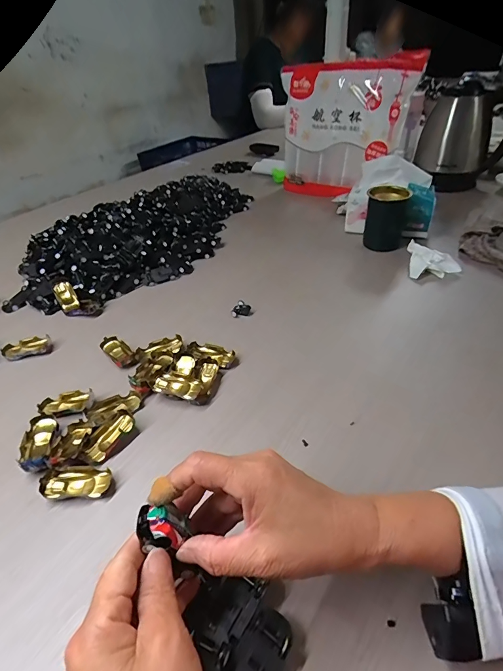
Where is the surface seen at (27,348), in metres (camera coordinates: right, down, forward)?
(-0.322, 0.018, 0.533)

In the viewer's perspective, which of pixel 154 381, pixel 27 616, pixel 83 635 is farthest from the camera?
pixel 154 381

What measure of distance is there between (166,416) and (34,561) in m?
0.17

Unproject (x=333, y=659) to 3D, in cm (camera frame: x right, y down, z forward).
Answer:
(5.7, 22.6, 25.8)

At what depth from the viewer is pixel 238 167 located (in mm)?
1182

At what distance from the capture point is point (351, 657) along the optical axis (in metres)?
0.26

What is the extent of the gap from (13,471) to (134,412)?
0.13 m

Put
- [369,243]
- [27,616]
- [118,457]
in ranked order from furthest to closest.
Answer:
[369,243] > [118,457] > [27,616]

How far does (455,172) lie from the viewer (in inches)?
34.24

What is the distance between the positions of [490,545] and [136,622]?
0.22 meters

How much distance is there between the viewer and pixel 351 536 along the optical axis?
227 millimetres

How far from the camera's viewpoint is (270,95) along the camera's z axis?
66.04 inches

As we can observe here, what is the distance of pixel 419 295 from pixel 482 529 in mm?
452

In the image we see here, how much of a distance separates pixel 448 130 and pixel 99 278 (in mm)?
855

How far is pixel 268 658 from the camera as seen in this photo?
0.25m

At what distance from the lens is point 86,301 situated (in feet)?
2.00

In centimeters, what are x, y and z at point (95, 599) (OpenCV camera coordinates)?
(-8.5, 14.5, 20.3)

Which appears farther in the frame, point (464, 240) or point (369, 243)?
point (369, 243)

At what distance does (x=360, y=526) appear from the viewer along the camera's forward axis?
9.13 inches

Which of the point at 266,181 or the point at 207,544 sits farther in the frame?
the point at 266,181

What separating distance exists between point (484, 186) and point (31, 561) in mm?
1126

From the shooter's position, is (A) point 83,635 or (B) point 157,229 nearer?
(A) point 83,635

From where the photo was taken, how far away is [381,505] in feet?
0.83
